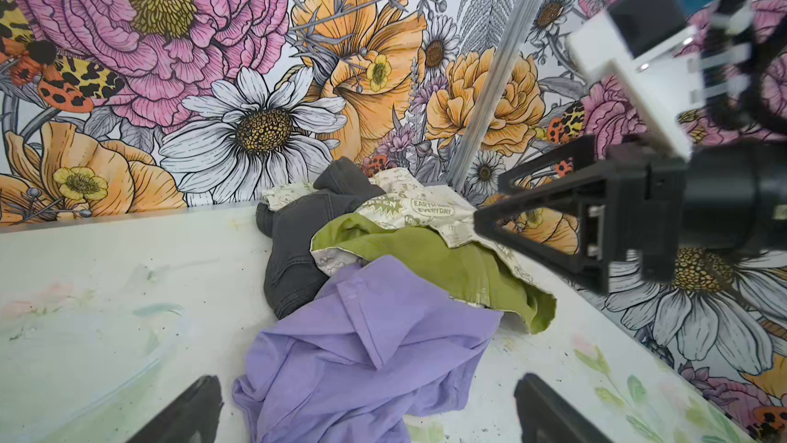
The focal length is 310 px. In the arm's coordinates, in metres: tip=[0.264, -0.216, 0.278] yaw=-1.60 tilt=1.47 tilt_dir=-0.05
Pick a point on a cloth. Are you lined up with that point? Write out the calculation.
Cloth: at (375, 353)
Where the gripper would land if lowered vertically: below the picture
Offset right in the picture ≈ 0.050 m
Offset up in the picture ≈ 0.147 m
Picture right, in the arm's axes = (cos(yaw), sin(yaw)) = (cos(-1.60), sin(-1.60)) = (-0.029, -1.000)
Picture up, in the arm's axes = (-sin(yaw), cos(yaw)) = (1.000, -0.029)
Move = offset right * picture right + offset up * picture up = 0.050 * (-0.029, -1.000) + 0.147 * (1.000, -0.029) = (0.146, -0.054) m
New position = tip + move = (0.264, -0.216) + (0.146, -0.054) = (0.410, -0.270) m
Distance to move = sqrt(0.146^2 + (-0.054)^2) = 0.156 m
Lined up (within 0.02 m)? 0.156 >= 0.02, so no
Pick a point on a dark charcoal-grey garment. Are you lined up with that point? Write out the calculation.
Dark charcoal-grey garment: at (294, 276)
Where the gripper would land if lowered vertically: below the picture
Offset right in the picture ≈ -0.052 m
Offset up in the picture ≈ 0.250 m
Picture right, in the arm's axes = (cos(yaw), sin(yaw)) = (cos(-1.60), sin(-1.60)) = (-0.029, -1.000)
Picture up, in the arm's axes = (-sin(yaw), cos(yaw)) = (1.000, -0.029)
Move = offset right * picture right + offset up * picture up = -0.052 * (-0.029, -1.000) + 0.250 * (1.000, -0.029) = (0.252, 0.045) m
New position = tip + move = (0.264, -0.216) + (0.252, 0.045) = (0.516, -0.171) m
Distance to move = sqrt(0.252^2 + 0.045^2) = 0.256 m
Lined up (within 0.02 m)? 0.256 >= 0.02, so no
